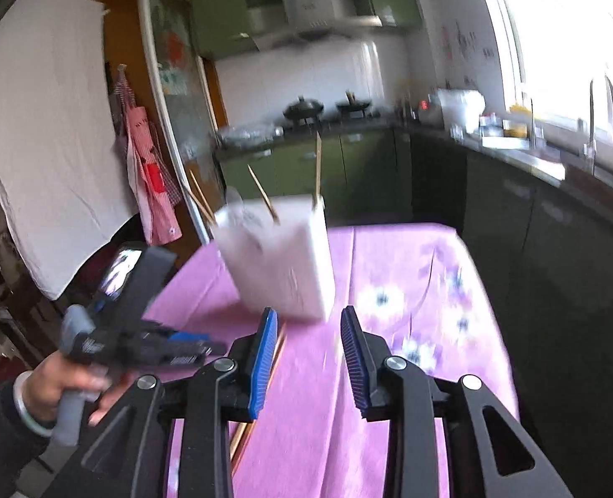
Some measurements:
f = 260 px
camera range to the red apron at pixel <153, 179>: 1118 mm.
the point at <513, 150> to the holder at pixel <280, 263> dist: 1120 mm.
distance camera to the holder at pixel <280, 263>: 303 mm.
